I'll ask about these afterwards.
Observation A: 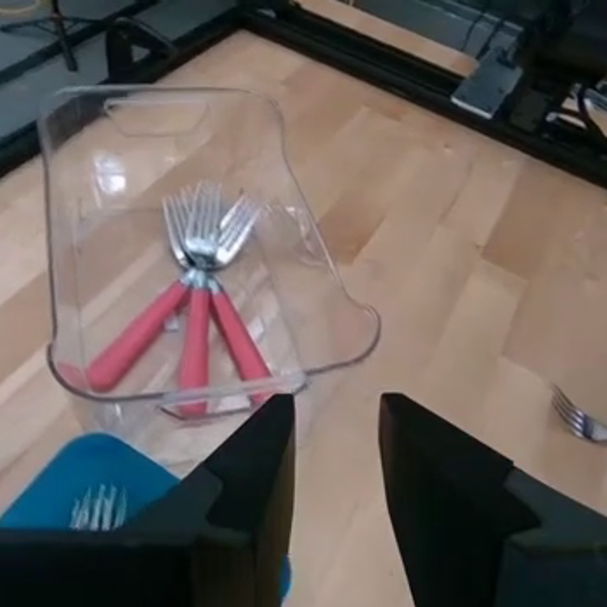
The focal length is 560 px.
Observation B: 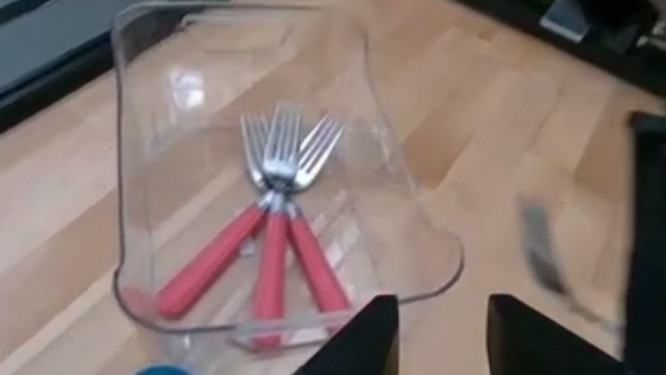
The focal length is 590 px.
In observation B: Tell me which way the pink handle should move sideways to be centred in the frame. right
